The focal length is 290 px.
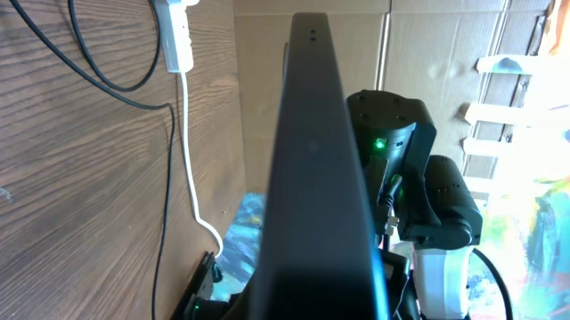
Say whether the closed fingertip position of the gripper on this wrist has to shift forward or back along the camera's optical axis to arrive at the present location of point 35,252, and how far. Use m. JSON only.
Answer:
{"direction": "forward", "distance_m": 0.166}

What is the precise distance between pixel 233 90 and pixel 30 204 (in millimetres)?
668

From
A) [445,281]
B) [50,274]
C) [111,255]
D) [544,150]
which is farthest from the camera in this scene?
[544,150]

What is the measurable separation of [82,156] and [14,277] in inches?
4.92

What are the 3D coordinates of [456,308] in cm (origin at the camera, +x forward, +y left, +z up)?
(34.5, -20.5, -17.8)

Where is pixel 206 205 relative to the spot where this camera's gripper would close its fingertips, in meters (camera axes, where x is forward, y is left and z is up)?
(0.580, 0.185, -0.072)

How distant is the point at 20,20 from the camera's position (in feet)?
0.799

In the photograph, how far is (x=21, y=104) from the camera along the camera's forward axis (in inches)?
9.67

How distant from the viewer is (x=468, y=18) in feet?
2.623

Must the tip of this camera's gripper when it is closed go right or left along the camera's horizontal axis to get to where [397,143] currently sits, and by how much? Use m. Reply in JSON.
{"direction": "right", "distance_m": 0.081}

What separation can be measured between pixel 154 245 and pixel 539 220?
4.105 feet

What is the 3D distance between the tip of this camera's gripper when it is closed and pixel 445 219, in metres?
0.206

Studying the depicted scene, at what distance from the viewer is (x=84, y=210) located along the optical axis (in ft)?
1.040

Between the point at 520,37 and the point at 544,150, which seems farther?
the point at 544,150

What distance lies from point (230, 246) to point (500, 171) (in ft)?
3.366

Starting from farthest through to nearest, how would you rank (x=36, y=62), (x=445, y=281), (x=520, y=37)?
(x=520, y=37) → (x=445, y=281) → (x=36, y=62)

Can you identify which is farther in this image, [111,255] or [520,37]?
[520,37]

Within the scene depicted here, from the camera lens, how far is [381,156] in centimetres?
20.8

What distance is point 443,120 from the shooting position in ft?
2.988

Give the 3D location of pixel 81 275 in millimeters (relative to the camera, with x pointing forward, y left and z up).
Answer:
(316, 225, -127)

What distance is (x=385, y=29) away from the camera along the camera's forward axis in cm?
83.0

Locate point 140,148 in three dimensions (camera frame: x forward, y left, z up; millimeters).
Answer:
(416, 210, 17)

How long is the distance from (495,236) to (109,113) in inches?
49.73

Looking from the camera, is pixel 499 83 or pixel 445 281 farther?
pixel 499 83

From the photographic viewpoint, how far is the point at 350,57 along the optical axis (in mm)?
867

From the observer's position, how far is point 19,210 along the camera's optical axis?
0.809 feet

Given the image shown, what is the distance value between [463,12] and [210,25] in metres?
0.688
